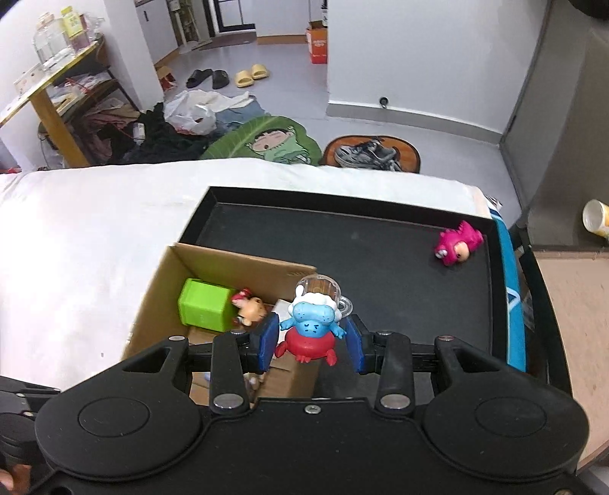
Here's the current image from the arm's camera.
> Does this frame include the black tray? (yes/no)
yes
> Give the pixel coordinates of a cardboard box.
[160, 289]
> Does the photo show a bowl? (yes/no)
no
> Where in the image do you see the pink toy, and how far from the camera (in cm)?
[457, 246], 31.7 centimeters
